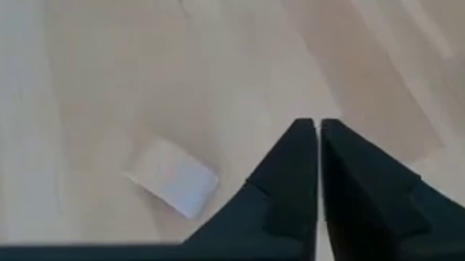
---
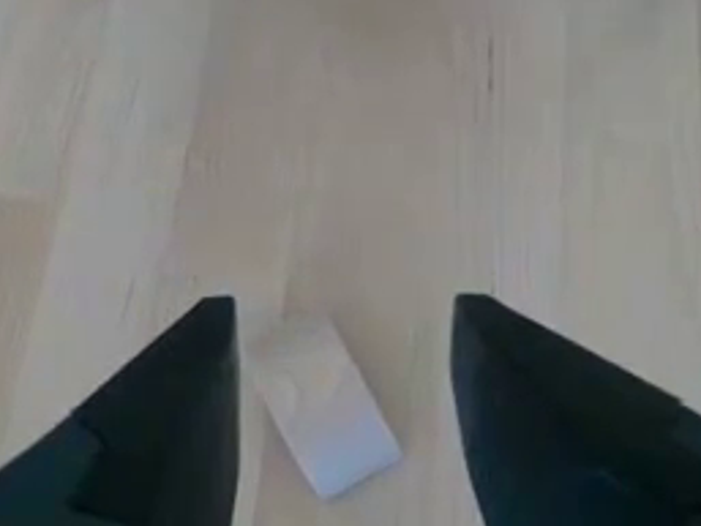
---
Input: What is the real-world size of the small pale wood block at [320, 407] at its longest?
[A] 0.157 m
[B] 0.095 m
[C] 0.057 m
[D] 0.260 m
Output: [C]
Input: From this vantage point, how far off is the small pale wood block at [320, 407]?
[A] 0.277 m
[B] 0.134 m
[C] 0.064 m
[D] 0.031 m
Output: [A]
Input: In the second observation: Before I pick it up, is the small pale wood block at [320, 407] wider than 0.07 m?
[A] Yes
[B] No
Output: [B]
